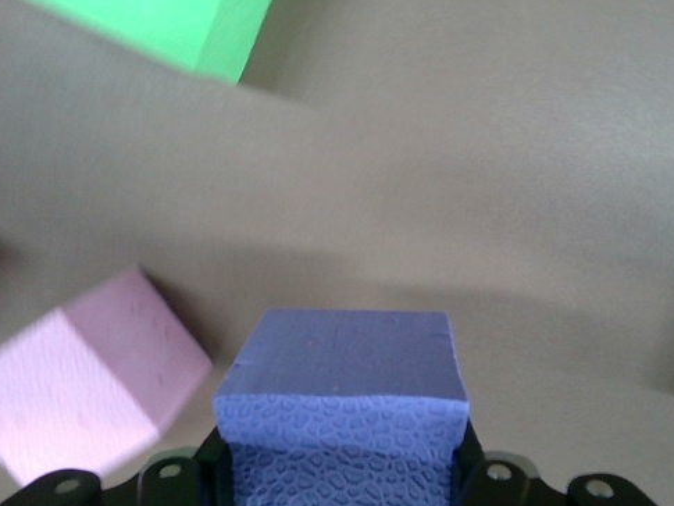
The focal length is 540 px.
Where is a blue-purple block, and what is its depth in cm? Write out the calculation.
Location: (342, 405)
Edge pixels: (224, 437), (462, 437)
Apparent span = 462 - 224 = 238 px
Physical span: about 5.7 cm
Distance from the camera = focal length * physical span / apparent span = 540 * 5.7 / 238 = 12.9 cm
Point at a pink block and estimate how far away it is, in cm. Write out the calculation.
Location: (86, 388)
Edge pixels: (36, 323), (128, 458)
Apparent span = sqrt((128 - 36)^2 + (458 - 323)^2) = 163 px
Physical span: about 6.2 cm
Distance from the camera = focal length * physical span / apparent span = 540 * 6.2 / 163 = 20.5 cm
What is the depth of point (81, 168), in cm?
24.4
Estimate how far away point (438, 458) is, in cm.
12.7
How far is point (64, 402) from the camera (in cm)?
20.3
